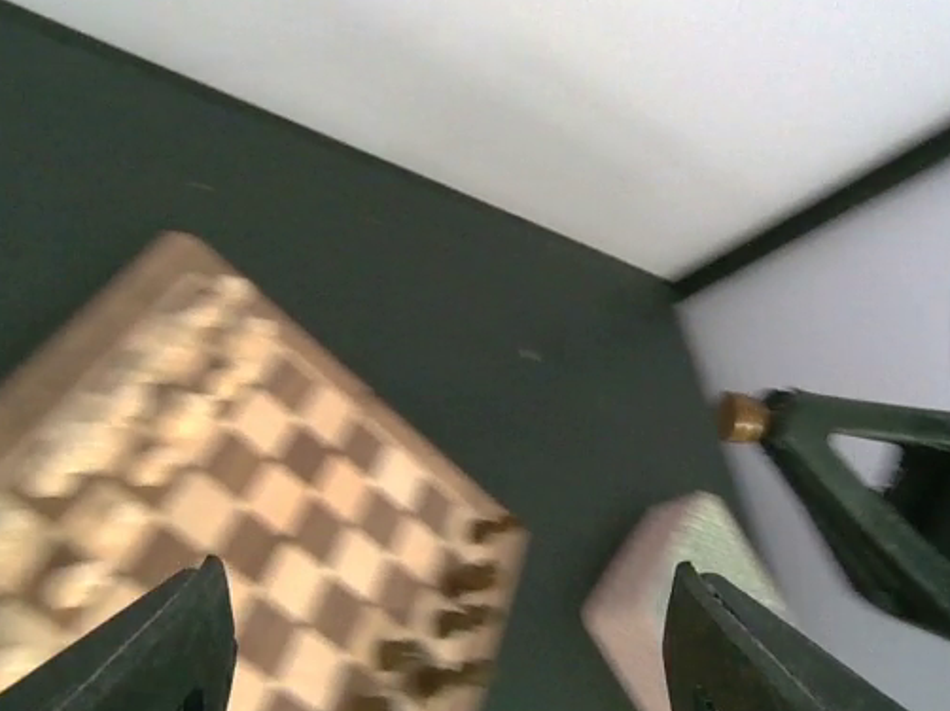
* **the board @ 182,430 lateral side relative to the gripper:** Left.
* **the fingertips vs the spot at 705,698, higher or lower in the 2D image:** Higher.
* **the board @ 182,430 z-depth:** 35.8 centimetres.
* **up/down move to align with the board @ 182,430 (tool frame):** 11.6 centimetres down.
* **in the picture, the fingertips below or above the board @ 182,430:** Below.
